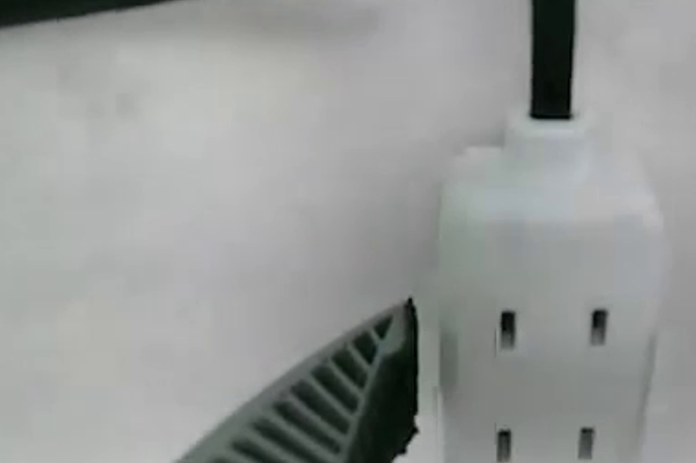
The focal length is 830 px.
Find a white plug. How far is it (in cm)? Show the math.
Pixel: (550, 222)
Endpoints: (434, 287), (658, 312)
Apparent size = √((658 - 434)² + (312 - 287)²) = 225 px
True size ≈ 3.0 cm
Distance = focal length × true size / apparent size = 830 × 3.0 / 225 = 11.1 cm
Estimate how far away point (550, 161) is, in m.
0.107
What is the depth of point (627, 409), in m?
0.118
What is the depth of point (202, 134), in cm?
11.0
